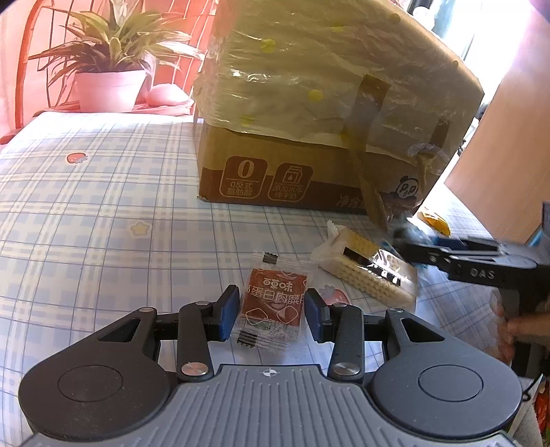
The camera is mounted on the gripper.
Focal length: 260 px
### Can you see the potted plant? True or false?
True.

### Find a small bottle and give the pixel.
There isn't a small bottle in this view.

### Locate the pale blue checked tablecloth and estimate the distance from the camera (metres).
(86, 213), 0.169 m

